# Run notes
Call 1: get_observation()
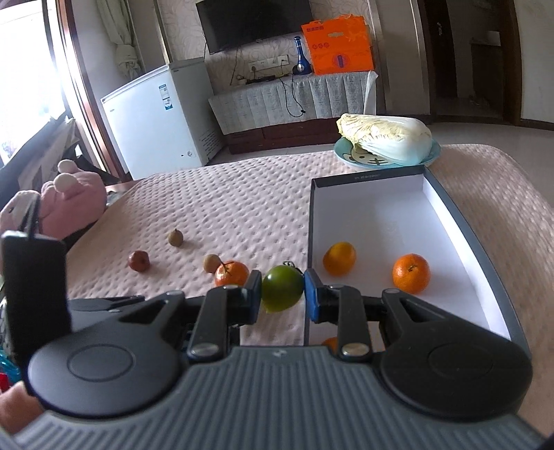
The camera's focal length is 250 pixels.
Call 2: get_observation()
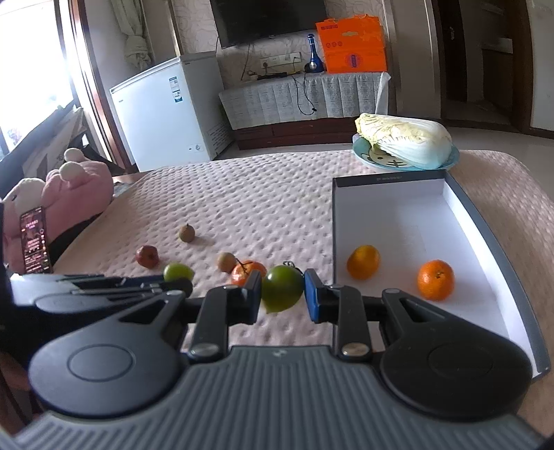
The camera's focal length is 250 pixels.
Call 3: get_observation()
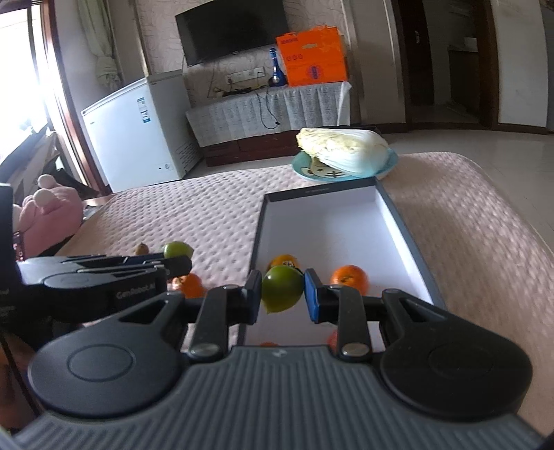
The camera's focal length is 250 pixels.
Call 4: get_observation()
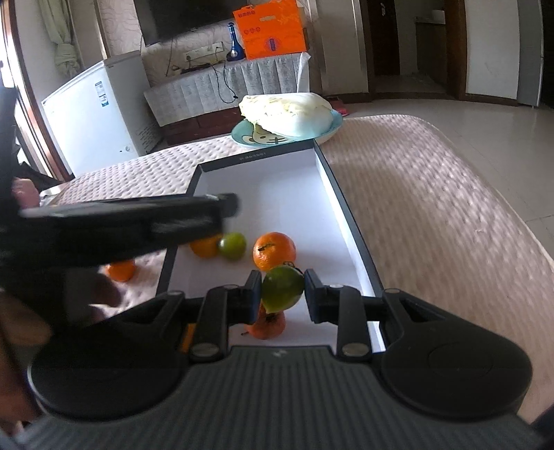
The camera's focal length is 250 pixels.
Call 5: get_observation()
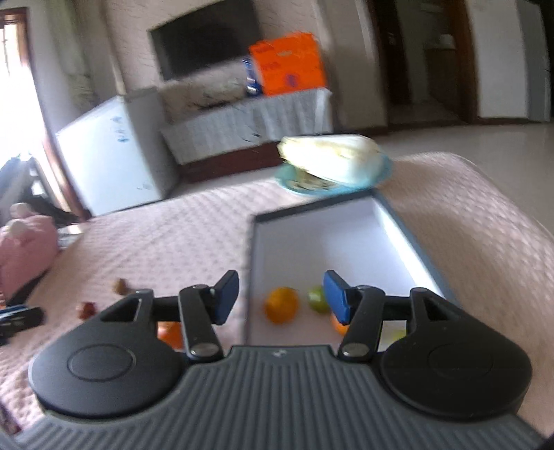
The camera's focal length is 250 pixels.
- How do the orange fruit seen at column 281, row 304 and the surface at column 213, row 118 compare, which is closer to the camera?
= orange fruit seen at column 281, row 304
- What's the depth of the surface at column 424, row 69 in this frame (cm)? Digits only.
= 258.9
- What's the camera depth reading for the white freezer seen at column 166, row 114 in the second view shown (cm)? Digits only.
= 172.0
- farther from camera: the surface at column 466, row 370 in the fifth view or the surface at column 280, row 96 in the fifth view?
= surface at column 280, row 96 in the fifth view
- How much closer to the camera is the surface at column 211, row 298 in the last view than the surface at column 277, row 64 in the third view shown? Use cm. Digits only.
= 165.3
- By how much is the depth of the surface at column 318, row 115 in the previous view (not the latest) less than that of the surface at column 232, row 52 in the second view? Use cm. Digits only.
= 152.2
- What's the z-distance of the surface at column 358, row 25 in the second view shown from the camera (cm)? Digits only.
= 121.3
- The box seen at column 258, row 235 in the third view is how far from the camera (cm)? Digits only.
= 31.8
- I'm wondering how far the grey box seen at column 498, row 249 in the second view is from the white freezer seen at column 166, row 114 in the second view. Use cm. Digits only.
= 204.1
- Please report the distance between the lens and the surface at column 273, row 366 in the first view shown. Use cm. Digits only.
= 5.0
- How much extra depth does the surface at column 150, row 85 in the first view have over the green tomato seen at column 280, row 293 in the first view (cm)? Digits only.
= 141.6
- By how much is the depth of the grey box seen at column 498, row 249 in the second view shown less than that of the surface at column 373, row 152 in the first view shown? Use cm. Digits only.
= 25.9
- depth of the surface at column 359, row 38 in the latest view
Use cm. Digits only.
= 160.4
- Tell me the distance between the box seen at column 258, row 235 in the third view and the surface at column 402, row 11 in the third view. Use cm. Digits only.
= 344.0
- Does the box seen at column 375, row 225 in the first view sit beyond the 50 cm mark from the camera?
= No
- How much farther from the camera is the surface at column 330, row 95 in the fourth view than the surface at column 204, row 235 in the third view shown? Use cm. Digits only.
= 153.9
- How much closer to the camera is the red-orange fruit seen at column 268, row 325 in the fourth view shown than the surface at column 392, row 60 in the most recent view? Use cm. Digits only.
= 242.4
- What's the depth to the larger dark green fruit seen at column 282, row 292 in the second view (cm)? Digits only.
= 12.8
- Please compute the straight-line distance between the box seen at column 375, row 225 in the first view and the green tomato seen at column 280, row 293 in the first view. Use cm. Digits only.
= 22.5
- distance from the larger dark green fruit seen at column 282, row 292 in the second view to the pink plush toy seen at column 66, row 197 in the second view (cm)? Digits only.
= 57.0
